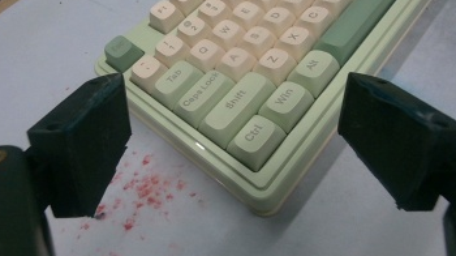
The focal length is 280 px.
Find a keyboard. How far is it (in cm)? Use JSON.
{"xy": [237, 58], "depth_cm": 15.2}
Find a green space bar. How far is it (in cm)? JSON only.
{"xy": [342, 39], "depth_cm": 14.4}
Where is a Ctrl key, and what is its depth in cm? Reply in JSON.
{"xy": [253, 144], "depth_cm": 12.3}
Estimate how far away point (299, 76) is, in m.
0.14
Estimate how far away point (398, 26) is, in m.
0.15
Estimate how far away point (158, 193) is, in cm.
15.2
